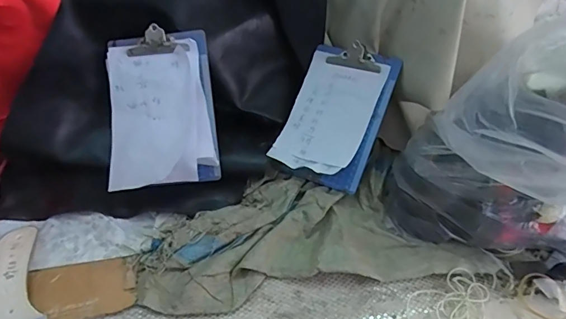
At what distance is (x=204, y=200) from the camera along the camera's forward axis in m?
0.63

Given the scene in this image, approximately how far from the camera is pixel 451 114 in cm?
53.3

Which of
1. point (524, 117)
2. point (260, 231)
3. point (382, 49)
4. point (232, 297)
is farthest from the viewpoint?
point (382, 49)

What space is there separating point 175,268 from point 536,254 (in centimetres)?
49.4

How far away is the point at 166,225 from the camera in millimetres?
591

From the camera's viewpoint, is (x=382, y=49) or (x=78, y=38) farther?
(x=382, y=49)

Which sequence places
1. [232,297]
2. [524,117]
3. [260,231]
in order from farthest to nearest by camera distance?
[260,231]
[232,297]
[524,117]

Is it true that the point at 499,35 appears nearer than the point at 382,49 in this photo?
Yes

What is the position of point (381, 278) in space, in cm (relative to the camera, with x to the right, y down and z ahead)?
(13.0, 15.8, 55.8)

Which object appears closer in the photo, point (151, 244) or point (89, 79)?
point (151, 244)

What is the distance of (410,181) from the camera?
0.58 m

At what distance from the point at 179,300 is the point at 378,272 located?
0.852ft

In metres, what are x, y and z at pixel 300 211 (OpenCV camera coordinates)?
(0.025, 0.075, 0.608)

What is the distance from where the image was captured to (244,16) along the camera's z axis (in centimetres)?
66.5

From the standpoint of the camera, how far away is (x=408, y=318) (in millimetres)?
526

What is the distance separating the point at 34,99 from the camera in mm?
614

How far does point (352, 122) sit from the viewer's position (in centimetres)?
64.9

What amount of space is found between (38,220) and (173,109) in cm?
24.6

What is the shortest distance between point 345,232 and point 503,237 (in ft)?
0.66

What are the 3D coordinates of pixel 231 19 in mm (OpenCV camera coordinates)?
(-81, -218, 660)

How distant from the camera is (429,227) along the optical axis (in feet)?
1.95

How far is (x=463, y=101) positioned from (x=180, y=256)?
408 millimetres

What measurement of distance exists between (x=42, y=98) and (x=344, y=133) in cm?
44.9
